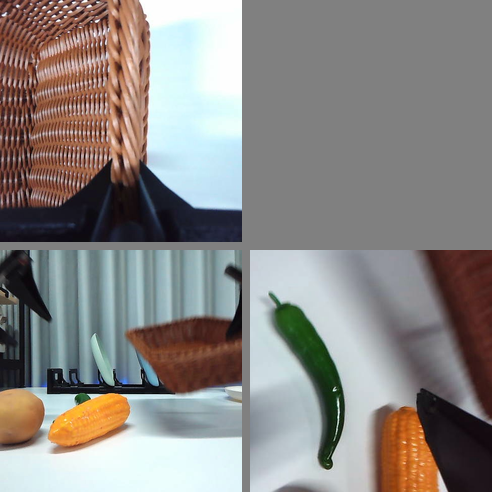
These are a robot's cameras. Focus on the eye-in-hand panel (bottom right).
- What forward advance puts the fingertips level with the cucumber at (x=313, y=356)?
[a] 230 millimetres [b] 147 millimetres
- b
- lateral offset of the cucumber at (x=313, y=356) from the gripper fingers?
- Left by 20 millimetres
